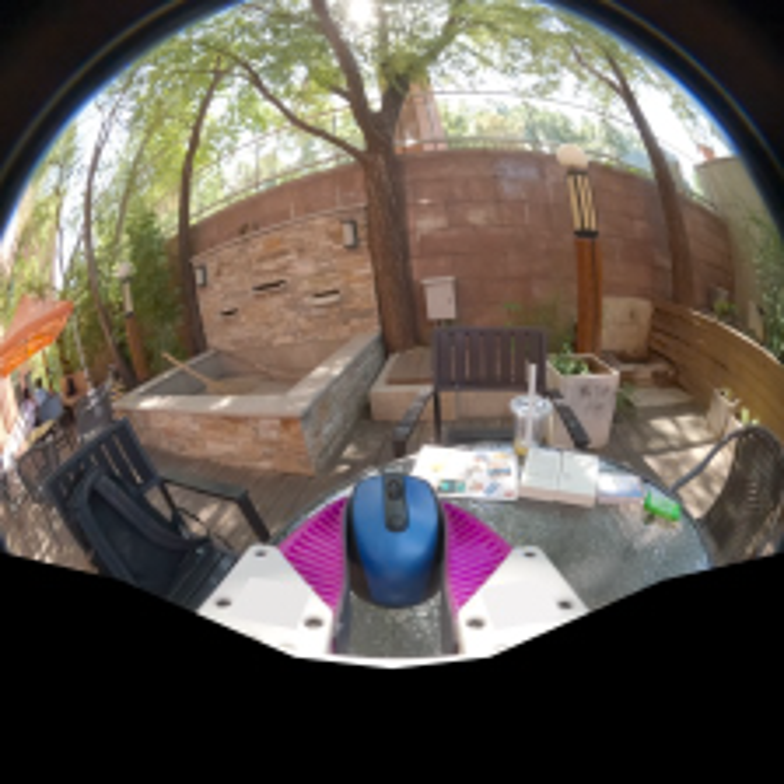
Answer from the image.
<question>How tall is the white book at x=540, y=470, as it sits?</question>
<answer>3.1 centimeters</answer>
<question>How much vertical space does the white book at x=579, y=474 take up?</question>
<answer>2.8 centimeters</answer>
